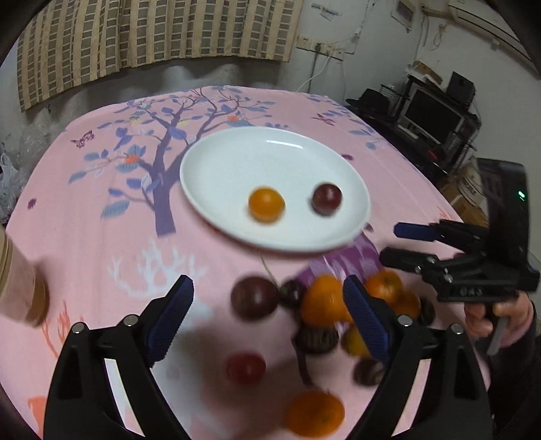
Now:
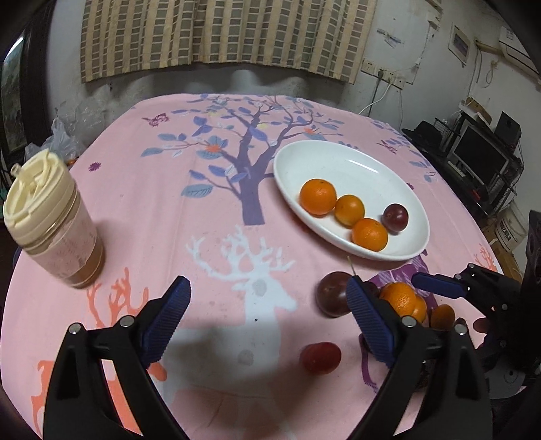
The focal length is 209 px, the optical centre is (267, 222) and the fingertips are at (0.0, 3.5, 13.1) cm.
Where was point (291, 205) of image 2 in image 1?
[196, 209]
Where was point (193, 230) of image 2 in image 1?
[113, 252]
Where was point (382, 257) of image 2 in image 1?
[311, 245]
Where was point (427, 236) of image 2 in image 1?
[366, 211]
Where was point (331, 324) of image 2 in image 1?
[253, 330]
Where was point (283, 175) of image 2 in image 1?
[192, 174]
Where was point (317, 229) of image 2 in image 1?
[227, 231]
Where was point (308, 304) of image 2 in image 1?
[225, 312]
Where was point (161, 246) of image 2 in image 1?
[88, 274]
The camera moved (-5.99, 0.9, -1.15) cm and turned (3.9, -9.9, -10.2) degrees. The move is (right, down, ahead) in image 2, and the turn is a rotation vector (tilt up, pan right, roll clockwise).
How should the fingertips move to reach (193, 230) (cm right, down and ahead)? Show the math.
Match in image 1: (113, 252)
Lens distortion: too large to triangulate
Depth ≈ 21.4 cm
Right of the camera ≈ -8.0 cm
Down from the camera ≈ 0.8 cm
From the fingertips = (right, down, depth) − fingertips = (-8.0, 0.8, 21.4) − (0.0, 3.5, 13.1) = (-8.0, -2.7, 8.3) cm
If I closed now, would that point be between the fingertips? no
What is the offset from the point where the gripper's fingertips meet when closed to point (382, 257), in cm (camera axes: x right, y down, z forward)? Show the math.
Match in image 1: (311, 245)
Lens distortion: too large to triangulate
Depth ≈ 18.6 cm
Right of the camera ≈ 11.6 cm
Down from the camera ≈ 3.4 cm
From the fingertips = (right, down, depth) − fingertips = (11.6, 3.4, 18.6) − (0.0, 3.5, 13.1) = (11.6, -0.1, 5.5) cm
If I closed now, would that point be between the fingertips? no
